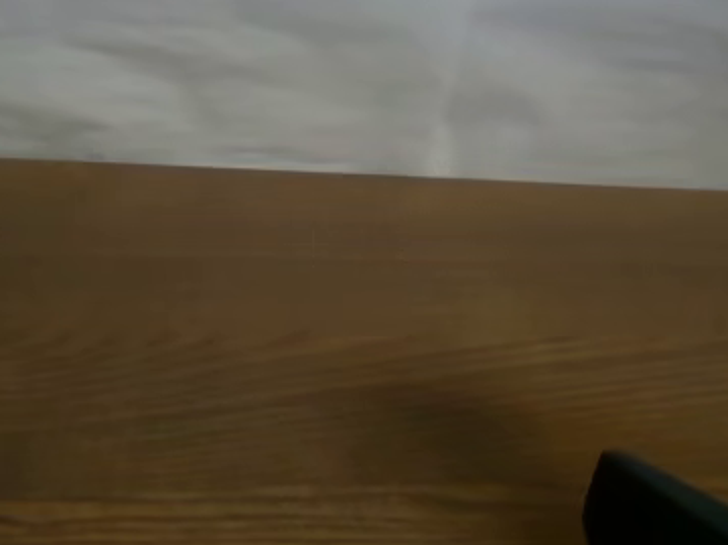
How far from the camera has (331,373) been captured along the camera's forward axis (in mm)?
394

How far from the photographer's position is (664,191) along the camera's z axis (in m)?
0.754

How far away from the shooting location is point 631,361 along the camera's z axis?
0.464 meters

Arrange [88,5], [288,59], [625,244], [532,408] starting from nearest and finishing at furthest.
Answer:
[532,408]
[88,5]
[288,59]
[625,244]

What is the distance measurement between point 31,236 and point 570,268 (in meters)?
0.426

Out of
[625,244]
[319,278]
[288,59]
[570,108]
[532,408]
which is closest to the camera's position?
[532,408]

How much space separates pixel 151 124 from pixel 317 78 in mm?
160

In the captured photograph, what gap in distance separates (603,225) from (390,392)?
34.7 cm

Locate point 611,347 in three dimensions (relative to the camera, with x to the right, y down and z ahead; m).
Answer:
(0.165, 0.050, 0.474)

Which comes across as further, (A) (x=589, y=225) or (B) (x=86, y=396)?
(A) (x=589, y=225)

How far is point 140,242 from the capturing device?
479 millimetres

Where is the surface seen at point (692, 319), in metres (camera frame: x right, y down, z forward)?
(0.240, 0.034, 0.527)

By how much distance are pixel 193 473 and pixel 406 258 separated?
0.888ft

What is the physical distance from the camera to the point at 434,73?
62.6 centimetres

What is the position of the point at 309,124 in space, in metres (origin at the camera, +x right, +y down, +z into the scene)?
(-0.053, -0.142, 0.622)

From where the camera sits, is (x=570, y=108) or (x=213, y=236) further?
(x=570, y=108)

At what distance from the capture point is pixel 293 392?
37.3 cm

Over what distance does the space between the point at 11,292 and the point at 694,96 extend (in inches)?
26.19

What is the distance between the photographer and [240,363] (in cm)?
38.5

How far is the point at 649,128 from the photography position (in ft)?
2.346

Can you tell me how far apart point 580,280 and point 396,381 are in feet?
0.722

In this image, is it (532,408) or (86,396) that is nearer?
(86,396)

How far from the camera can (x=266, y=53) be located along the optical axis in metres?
0.575
